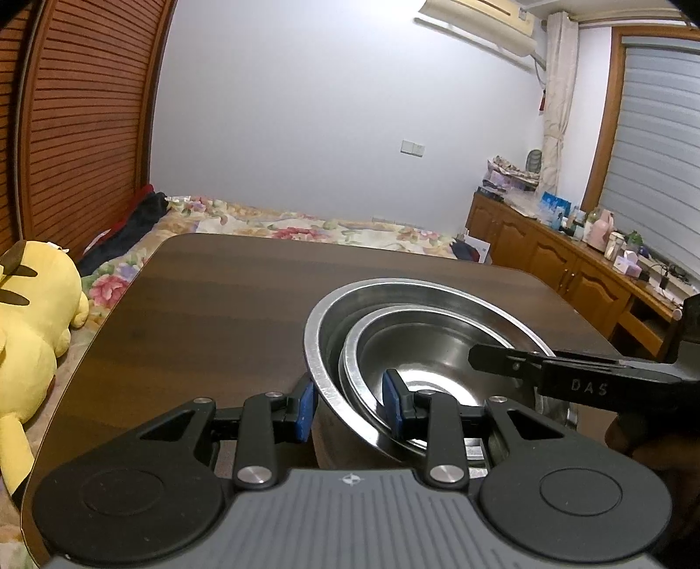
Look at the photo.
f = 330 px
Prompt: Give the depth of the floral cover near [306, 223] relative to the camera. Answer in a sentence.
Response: The distance from the camera to the floral cover near [306, 223] comes out to 4.8 ft.

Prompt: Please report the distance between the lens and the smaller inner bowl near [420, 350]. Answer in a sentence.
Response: The distance from the camera to the smaller inner bowl near [420, 350] is 0.8 ft.

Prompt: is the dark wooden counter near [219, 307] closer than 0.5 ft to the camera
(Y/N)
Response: N.

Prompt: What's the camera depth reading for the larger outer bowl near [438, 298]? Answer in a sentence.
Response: The range from the camera to the larger outer bowl near [438, 298] is 0.8 ft.

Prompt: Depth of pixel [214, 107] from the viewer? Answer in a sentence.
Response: From the viewpoint of this photo, pixel [214, 107] is 5.6 ft away.

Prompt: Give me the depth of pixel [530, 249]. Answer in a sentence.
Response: The depth of pixel [530, 249] is 5.6 ft.

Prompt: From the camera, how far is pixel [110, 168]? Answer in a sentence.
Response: The estimated depth of pixel [110, 168] from the camera is 2.6 ft.

